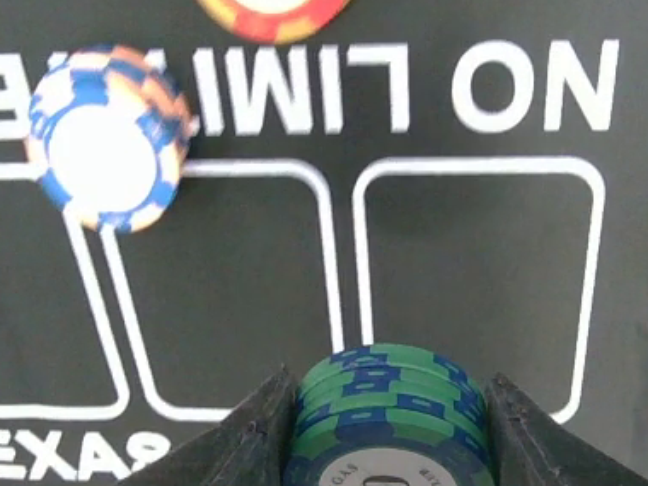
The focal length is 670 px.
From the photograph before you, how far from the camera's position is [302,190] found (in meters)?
0.20

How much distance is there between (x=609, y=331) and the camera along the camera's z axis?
0.661ft

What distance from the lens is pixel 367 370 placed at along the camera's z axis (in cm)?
12.6

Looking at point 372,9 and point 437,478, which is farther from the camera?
point 372,9

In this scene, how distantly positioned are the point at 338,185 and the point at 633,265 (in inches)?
3.58

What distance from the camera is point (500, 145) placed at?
18.3 cm

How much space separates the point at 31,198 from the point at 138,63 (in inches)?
2.36

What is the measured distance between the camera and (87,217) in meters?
0.19

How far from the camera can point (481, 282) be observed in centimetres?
20.2

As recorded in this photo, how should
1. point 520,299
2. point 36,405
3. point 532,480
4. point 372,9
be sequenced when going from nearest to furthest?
point 532,480
point 372,9
point 520,299
point 36,405

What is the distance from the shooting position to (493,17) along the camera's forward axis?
0.556 ft

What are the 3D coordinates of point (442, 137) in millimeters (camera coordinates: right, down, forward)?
(33, -29, 185)

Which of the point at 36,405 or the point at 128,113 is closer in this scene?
the point at 128,113

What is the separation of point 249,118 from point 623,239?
4.43 inches

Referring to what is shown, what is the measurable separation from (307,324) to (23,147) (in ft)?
0.32

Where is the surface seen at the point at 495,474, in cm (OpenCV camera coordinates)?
(3.2, 4.3, 11.9)

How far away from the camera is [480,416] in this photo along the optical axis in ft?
0.41

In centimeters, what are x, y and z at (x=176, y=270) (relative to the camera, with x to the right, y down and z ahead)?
(-4.6, 0.9, 21.7)

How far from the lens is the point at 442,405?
12.0cm

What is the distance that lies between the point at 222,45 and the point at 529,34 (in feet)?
0.26

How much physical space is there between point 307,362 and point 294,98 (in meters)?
0.09

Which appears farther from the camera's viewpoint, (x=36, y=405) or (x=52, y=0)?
(x=36, y=405)

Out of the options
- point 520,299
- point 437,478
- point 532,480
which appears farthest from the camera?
point 520,299
